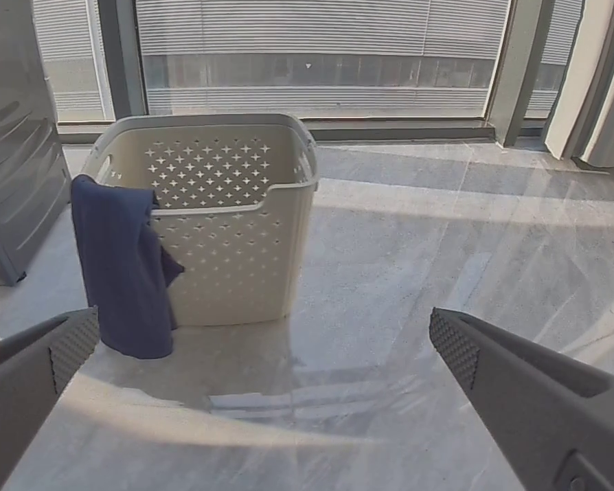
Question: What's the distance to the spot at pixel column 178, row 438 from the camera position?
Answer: Somewhere near 57.0cm.

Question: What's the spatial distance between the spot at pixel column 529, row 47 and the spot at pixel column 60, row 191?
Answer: Close to 166.0cm.

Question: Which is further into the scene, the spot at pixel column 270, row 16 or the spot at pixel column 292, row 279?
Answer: The spot at pixel column 270, row 16 is further away.

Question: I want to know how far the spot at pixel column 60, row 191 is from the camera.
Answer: The spot at pixel column 60, row 191 sits about 84.8cm away.

